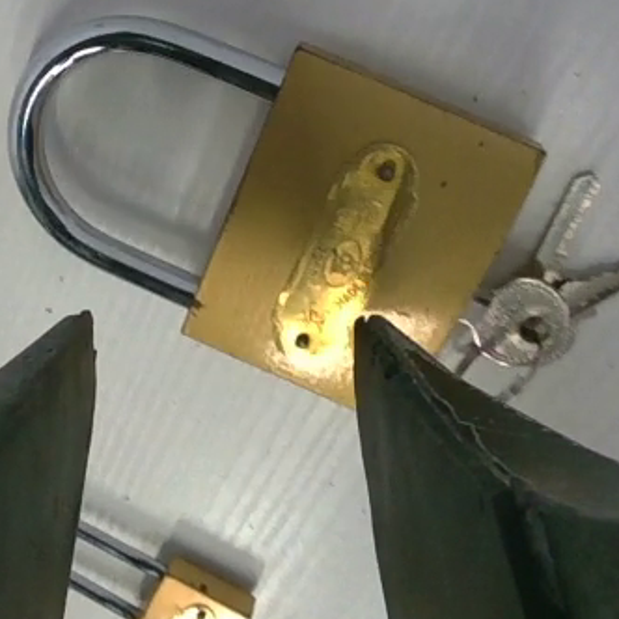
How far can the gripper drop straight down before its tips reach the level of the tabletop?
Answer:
The tips are 3.3 cm up.
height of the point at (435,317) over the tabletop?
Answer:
It's 1.7 cm up.
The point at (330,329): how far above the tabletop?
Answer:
Its height is 1.8 cm.
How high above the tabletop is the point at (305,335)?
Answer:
Its height is 1.8 cm.
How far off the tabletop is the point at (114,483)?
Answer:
Its height is 0.0 cm.
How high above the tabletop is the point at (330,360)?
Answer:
Its height is 1.8 cm.
